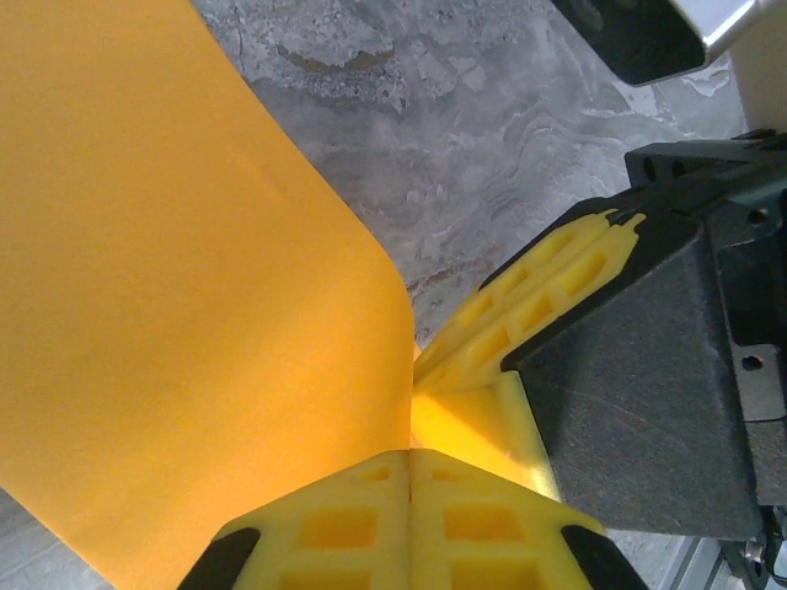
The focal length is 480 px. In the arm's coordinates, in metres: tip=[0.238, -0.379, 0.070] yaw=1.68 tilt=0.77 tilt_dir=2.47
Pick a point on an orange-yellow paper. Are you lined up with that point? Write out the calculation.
Orange-yellow paper: pixel (205, 322)
Where the gripper would land if it went straight down: (305, 431)
Gap right in the image ≈ -0.027 m
Gap up in the image ≈ 0.030 m
Image right, in the arm's axes = (cos(yaw), sin(yaw)) = (cos(1.68), sin(1.68)) = (-0.109, 0.994)
Image up, in the arm's axes = (-sin(yaw), cos(yaw)) = (-0.994, -0.109)
Move = gap right · image right + gap up · image up = -0.027 · (-0.109, 0.994) + 0.030 · (-0.994, -0.109) = (-0.027, -0.030) m
Goal = tip + move = (0.238, -0.379) + (-0.027, -0.030) = (0.211, -0.409) m
Length of the move = √((-0.027)² + (-0.030)²) = 0.040 m
Lined up (within 0.02 m)? 0.040 ≥ 0.02, so no
